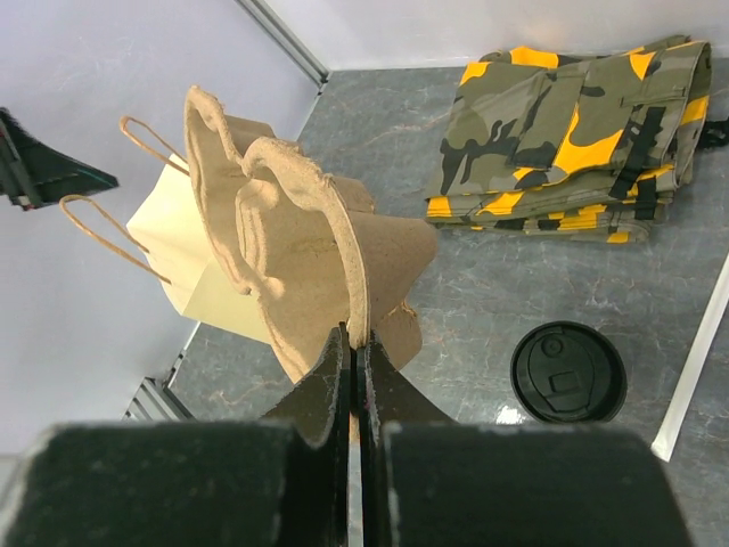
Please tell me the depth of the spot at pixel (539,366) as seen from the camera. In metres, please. 0.365 metres.
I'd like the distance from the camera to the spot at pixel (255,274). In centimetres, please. 22.7 centimetres.
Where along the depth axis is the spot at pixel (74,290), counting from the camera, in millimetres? 754 millimetres.
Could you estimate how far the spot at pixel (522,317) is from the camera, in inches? 19.6 inches.
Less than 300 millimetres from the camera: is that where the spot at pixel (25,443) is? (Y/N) N.
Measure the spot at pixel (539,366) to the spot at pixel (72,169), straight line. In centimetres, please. 50.9 centimetres.
